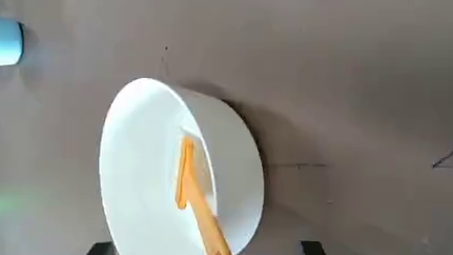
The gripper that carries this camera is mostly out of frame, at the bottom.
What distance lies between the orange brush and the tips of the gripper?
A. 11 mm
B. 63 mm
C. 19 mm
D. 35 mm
D

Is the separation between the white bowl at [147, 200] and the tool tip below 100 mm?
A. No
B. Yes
A

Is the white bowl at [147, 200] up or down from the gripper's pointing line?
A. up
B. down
B

